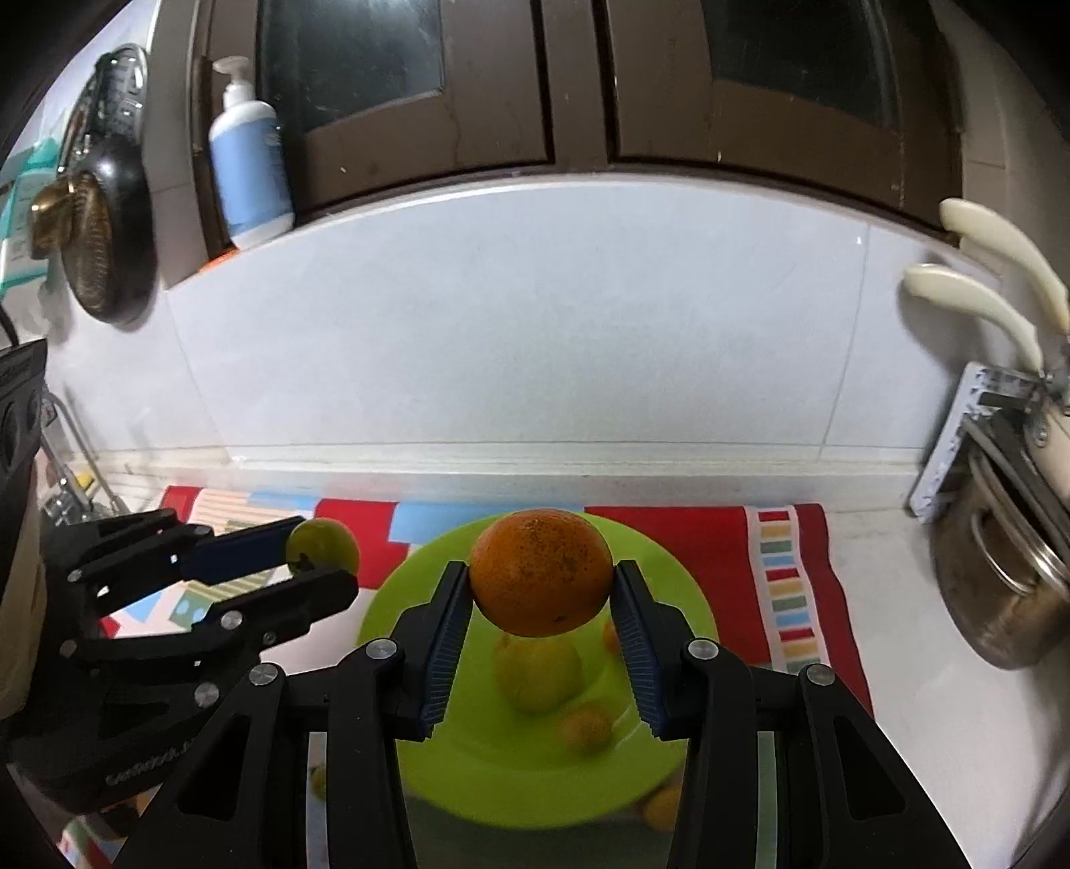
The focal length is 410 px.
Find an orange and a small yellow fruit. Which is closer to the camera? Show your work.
Orange: at (540, 568), depth ≈ 10.5 cm
Small yellow fruit: at (585, 728), depth ≈ 17.2 cm
Compare the depths: 10.5 < 17.2
Closer to the camera: orange
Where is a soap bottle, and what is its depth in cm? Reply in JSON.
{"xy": [261, 194], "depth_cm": 21.7}
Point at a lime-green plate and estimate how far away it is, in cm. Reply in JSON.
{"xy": [495, 765], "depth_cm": 17.2}
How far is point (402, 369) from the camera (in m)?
0.29
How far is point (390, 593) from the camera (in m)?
0.26
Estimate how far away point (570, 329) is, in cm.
25.7
